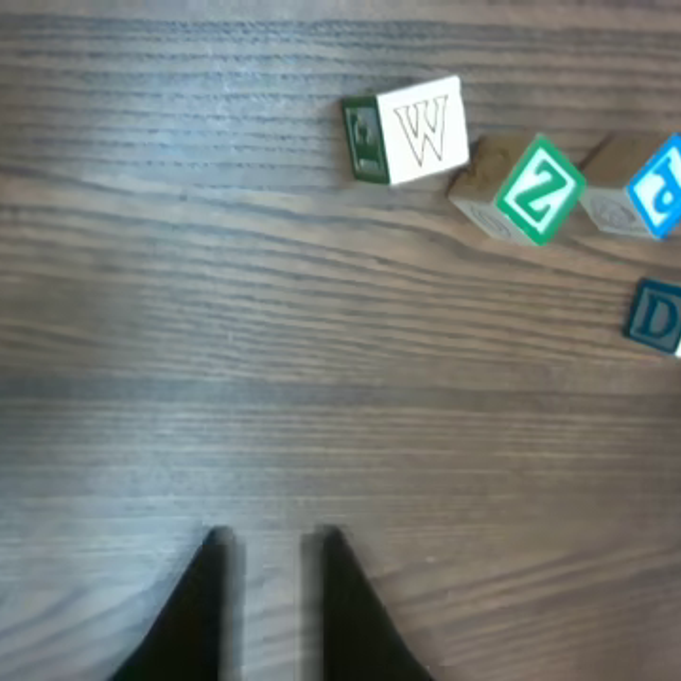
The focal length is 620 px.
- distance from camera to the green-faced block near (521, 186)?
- 0.218 meters
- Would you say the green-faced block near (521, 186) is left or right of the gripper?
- right
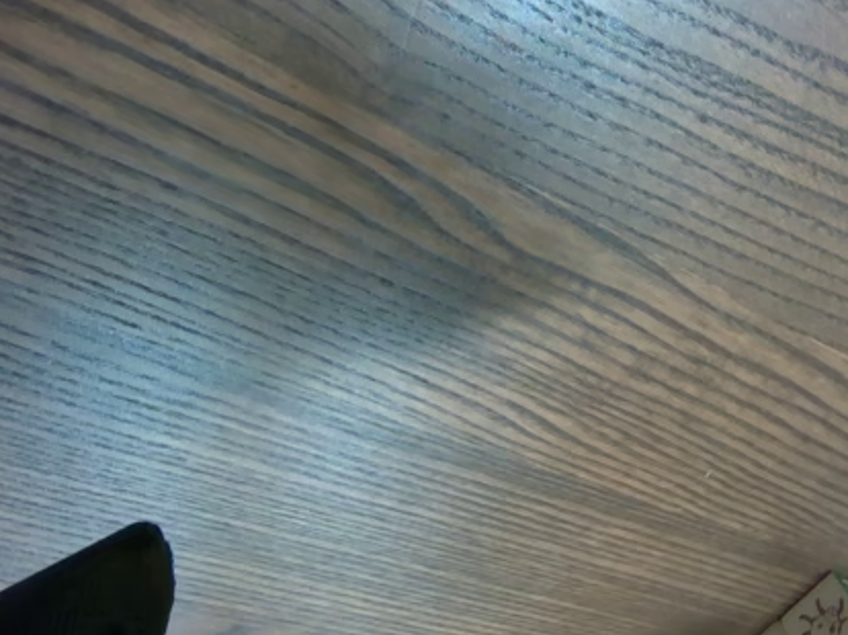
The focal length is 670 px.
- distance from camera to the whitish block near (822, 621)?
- 0.255 meters
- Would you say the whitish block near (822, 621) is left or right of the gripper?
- right
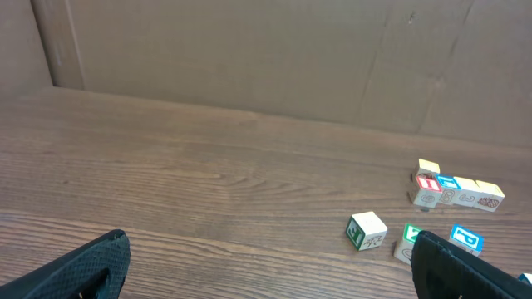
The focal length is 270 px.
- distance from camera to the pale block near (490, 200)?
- 0.386 meters
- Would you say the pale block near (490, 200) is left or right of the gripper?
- right
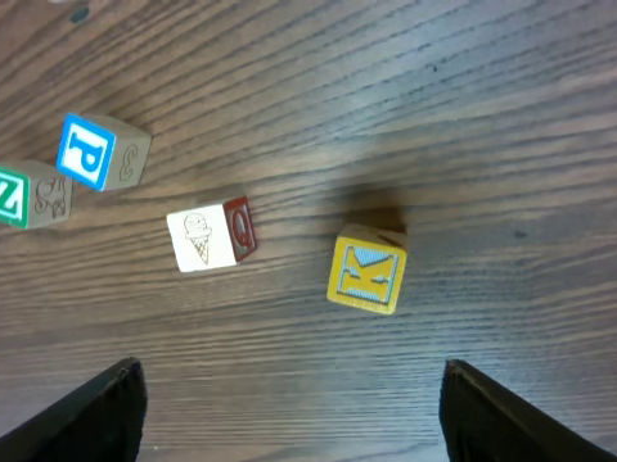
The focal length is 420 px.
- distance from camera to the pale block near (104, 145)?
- 0.198 meters
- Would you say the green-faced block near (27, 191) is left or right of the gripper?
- left
